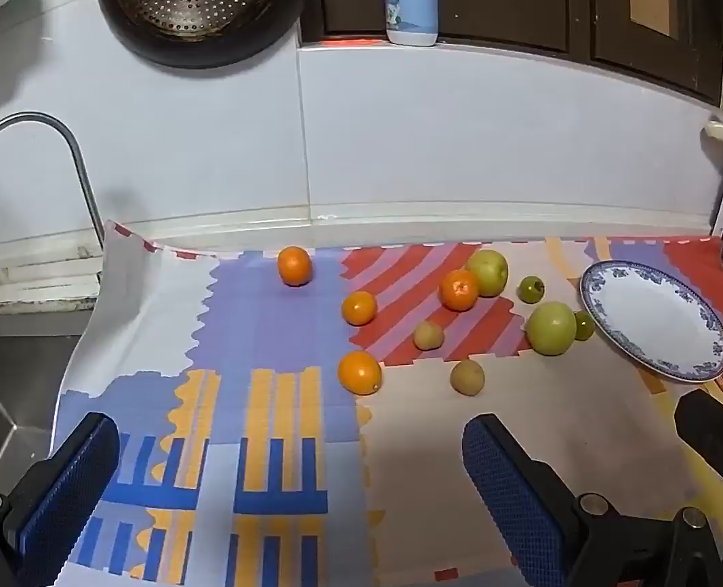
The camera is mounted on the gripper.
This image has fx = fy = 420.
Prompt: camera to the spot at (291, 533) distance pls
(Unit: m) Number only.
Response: 0.225

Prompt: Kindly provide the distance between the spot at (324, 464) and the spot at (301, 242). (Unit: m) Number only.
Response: 0.289

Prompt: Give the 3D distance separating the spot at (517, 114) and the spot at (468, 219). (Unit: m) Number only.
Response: 0.145

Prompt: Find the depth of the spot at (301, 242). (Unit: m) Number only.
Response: 0.492

